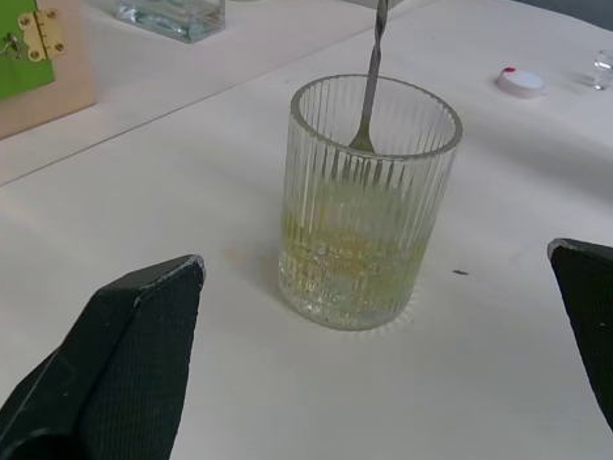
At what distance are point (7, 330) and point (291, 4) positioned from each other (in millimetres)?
443

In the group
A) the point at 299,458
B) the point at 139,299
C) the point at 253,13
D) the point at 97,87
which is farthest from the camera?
the point at 253,13

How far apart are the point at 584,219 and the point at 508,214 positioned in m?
0.050

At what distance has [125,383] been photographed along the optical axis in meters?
0.068

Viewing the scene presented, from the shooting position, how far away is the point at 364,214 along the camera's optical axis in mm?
188

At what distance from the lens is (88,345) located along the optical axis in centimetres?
6.7

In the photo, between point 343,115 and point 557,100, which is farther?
point 557,100

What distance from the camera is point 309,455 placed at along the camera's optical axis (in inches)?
7.54

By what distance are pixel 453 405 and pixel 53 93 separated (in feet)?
0.961

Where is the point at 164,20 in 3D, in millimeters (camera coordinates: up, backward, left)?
(179, -440, 121)

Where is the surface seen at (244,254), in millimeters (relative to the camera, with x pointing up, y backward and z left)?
(-13, -266, 32)

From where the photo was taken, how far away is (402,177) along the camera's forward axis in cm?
18.0

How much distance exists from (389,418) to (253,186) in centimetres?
15.9

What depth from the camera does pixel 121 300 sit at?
0.075 metres

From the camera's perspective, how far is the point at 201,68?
1.373 feet

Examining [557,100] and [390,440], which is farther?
[557,100]

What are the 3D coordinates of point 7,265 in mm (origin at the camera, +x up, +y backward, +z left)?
(-17, -252, 143)

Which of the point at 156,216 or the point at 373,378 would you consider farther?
the point at 156,216

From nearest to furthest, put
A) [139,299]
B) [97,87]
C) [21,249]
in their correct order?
1. [139,299]
2. [21,249]
3. [97,87]

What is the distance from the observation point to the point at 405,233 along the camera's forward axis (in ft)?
0.658

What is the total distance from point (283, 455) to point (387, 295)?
7.7cm

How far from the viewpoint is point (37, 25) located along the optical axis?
0.295 metres

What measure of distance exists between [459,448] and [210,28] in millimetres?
398
